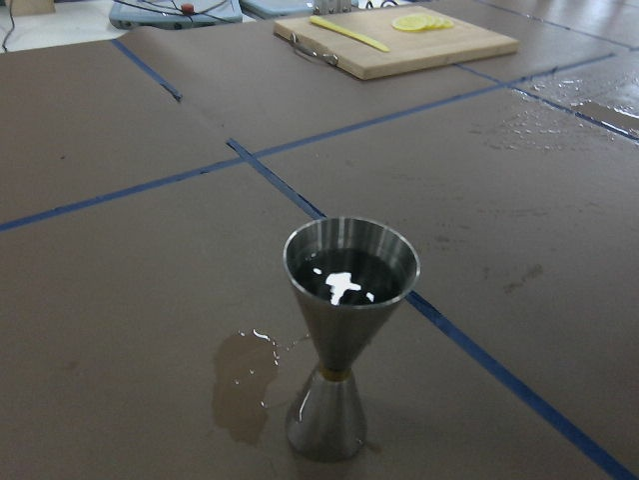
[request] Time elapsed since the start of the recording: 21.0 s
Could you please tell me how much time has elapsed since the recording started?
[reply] 21.0 s
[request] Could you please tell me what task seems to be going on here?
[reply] Someone or something seems to be preparing a drink by measuring out liquid.
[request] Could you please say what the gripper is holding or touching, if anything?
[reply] Nothing that can be seen
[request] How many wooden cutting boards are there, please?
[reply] One cutting board
[request] Tell me how far into the scene the small puddle at pixel (241, 384) sits, measured from the camera. Measure in inches. Digits only.
[reply] 10.1
